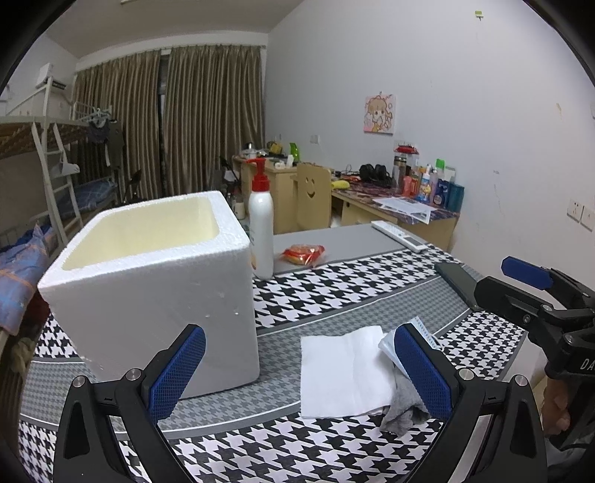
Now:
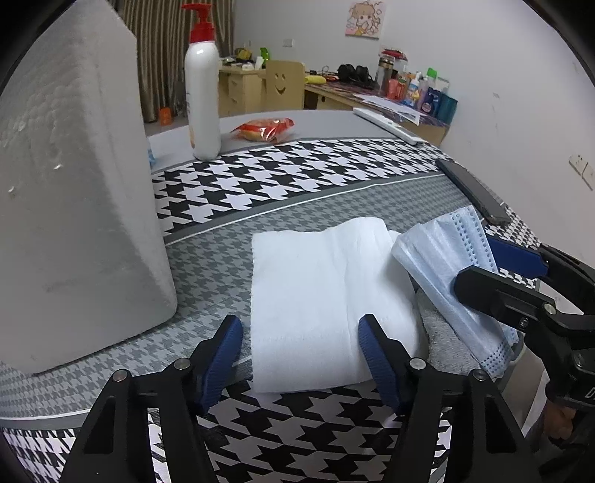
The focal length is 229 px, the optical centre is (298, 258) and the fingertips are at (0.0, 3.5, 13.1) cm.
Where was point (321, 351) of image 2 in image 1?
[338, 399]
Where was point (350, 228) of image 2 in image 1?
[359, 334]
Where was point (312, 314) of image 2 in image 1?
[334, 382]
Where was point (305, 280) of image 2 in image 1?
[331, 364]
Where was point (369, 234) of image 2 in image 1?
[369, 337]
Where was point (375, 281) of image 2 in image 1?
[371, 363]
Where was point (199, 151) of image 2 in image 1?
[259, 273]
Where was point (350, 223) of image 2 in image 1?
[359, 330]
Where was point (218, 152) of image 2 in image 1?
[272, 273]
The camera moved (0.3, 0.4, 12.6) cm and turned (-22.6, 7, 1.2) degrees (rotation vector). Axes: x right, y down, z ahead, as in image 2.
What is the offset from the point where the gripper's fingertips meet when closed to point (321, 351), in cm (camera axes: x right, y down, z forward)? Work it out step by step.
Same point in image 1: (338, 399)
Lens distortion: too large to triangulate
Depth ~ 12.0 cm
Right of the camera ~ 1.2 cm
Down from the camera ~ 5.2 cm
Offset = (right, down, depth) - fingertips = (1.2, 5.2, 12.0) - (0.0, 3.5, 13.1) = (1.2, 1.7, -1.1) cm
Would the fingertips close on that exact spot? maybe
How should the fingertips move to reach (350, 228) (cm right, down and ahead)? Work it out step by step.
Same point in image 1: (359, 334)
Lens distortion: too large to triangulate
Depth ~ 17.0 cm
Right of the camera = (x - centre x) * depth / focal length = (350 - 298) * 17.0 / 229 = 3.9 cm
Down from the camera = (y - centre y) * depth / focal length = (228 - 258) * 17.0 / 229 = -2.2 cm
Offset = (right, down, depth) - fingertips = (3.9, -2.2, 17.0) - (0.0, 3.5, 13.1) = (3.9, -5.7, 3.9) cm
Would the fingertips close on that exact spot? no
